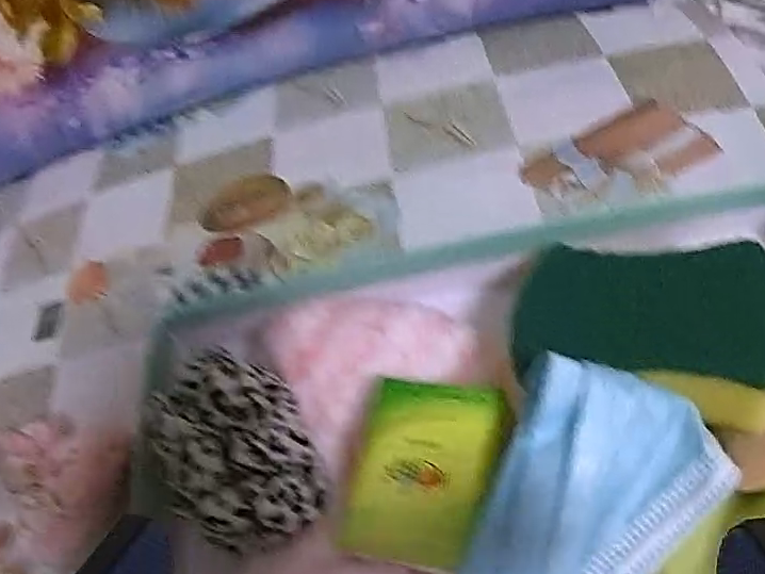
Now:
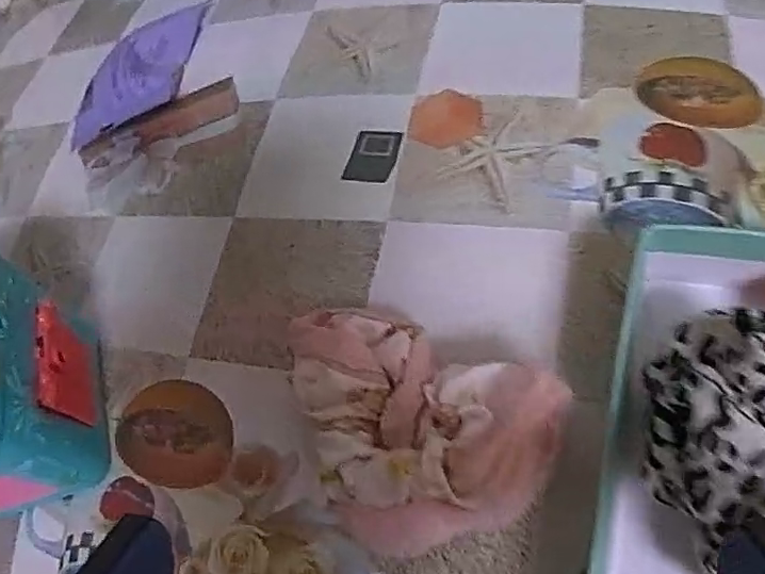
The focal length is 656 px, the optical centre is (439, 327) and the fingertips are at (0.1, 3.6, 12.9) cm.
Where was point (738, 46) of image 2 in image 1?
[279, 156]
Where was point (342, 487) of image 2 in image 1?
[27, 527]
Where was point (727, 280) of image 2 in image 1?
[233, 336]
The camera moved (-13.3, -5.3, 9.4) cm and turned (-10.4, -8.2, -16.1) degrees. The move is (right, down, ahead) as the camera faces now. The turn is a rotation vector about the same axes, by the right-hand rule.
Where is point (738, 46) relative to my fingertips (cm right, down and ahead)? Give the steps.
In image 1: (279, 156)
Lens distortion: too large to triangulate
Depth by eye ~ 24.5 cm
Right of the camera ~ 13.0 cm
Down from the camera ~ -12.2 cm
Offset = (right, down, depth) - fingertips = (13.0, -12.2, 24.5) - (0.1, 3.6, 12.9) = (12.9, -15.8, 11.6) cm
Between the fingers? no
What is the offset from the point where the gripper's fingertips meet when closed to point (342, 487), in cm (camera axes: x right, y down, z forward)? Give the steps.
In image 1: (27, 527)
Lens distortion: too large to triangulate
Depth by eye ~ 18.3 cm
Right of the camera ~ -2.8 cm
Down from the camera ~ 4.6 cm
Offset = (right, down, depth) - fingertips = (-2.8, 4.6, 18.3) - (0.1, 3.6, 12.9) = (-2.9, 1.0, 5.4) cm
Between the fingers? no
